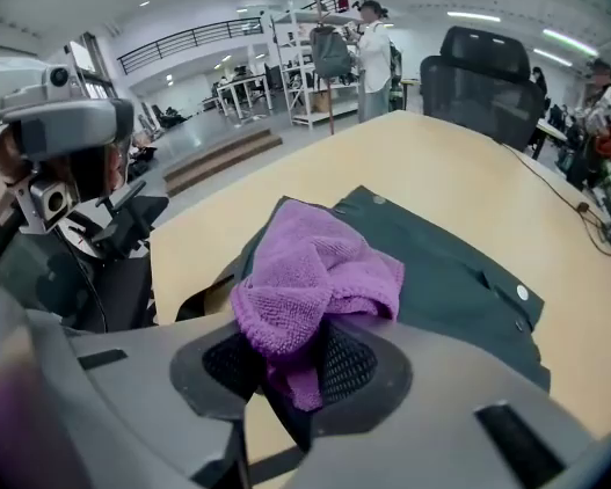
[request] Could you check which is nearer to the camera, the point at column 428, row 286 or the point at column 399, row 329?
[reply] point at column 399, row 329
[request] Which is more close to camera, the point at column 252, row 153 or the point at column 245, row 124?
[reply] point at column 252, row 153
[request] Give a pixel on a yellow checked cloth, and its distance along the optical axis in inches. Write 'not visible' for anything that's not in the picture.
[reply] not visible
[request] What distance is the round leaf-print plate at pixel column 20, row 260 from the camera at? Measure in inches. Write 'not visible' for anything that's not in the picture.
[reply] not visible
